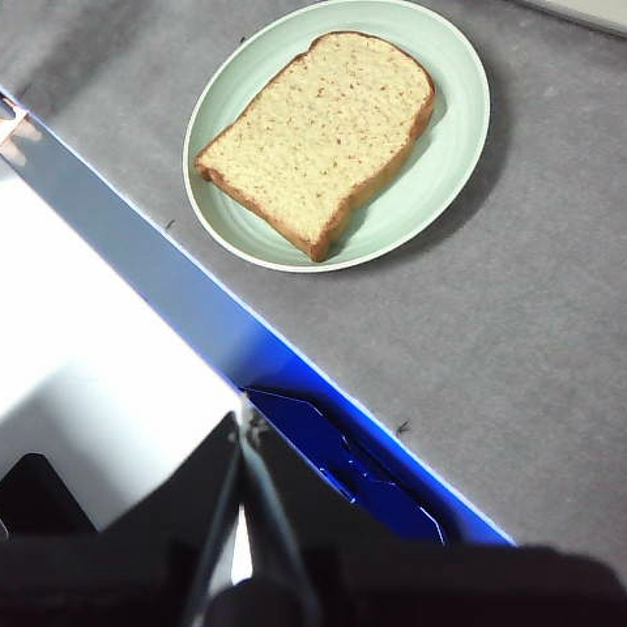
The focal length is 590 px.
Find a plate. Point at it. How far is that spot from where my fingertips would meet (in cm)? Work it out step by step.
Where the fingertips would meet: at (243, 425), depth ≈ 13.4 cm
Plate: at (456, 170), depth ≈ 35.7 cm
Forward = object depth - fingertip depth = 35.7 - 13.4 = 22.3 cm
Right of the fingertips ≈ 12.8 cm
Down from the fingertips ≈ -11.1 cm
Total distance = √(forward² + right² + down²) = √(22.3² + 12.8² + (-11.1)²) = 28.0 cm
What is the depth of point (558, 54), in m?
0.36
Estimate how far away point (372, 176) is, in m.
0.36
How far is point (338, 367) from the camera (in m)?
0.36
